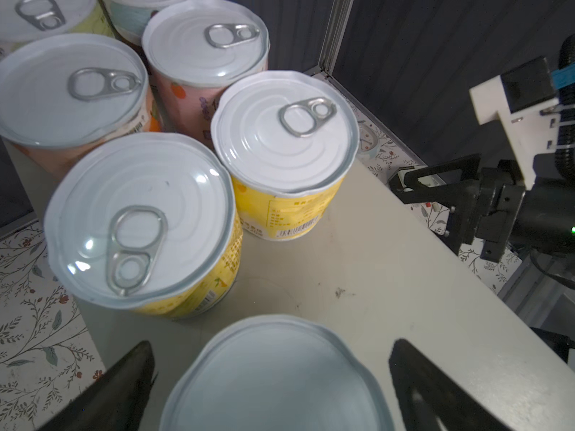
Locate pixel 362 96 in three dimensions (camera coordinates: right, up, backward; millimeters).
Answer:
(234, 352, -782)

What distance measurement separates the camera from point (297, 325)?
0.09 meters

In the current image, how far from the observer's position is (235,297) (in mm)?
147

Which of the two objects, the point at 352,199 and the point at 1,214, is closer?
the point at 352,199

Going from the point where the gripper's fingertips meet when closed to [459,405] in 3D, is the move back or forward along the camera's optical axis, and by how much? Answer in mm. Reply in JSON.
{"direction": "back", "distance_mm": 27}

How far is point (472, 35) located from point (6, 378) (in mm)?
1031

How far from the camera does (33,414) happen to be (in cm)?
36.2

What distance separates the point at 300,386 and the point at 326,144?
0.323ft

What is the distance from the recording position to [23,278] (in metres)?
0.43

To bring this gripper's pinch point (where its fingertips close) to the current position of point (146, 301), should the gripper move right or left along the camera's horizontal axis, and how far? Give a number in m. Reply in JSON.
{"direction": "left", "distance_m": 0.044}

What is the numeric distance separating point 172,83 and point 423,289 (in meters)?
0.19

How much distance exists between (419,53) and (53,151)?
724mm

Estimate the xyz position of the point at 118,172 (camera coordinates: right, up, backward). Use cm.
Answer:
(-7.6, 1.8, -10.3)

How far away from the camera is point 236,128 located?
121mm

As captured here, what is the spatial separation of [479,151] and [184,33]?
693 mm

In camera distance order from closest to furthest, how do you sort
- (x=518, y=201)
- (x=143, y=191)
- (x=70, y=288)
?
1. (x=70, y=288)
2. (x=143, y=191)
3. (x=518, y=201)

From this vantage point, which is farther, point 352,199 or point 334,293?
point 352,199

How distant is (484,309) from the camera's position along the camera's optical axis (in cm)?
16.4

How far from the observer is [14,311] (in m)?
0.41

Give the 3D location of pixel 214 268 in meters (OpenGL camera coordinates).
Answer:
(-0.030, -0.020, -0.097)

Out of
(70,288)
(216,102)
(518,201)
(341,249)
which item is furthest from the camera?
(518,201)

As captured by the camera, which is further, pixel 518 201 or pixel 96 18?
pixel 518 201

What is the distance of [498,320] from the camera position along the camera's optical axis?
0.534 ft

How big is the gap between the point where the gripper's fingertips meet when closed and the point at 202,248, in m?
0.05

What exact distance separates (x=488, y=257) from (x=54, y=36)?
342 millimetres

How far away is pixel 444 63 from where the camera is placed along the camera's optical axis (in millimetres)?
566

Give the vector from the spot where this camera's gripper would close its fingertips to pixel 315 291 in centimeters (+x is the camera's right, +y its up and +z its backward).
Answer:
(2.4, 0.6, -6.1)
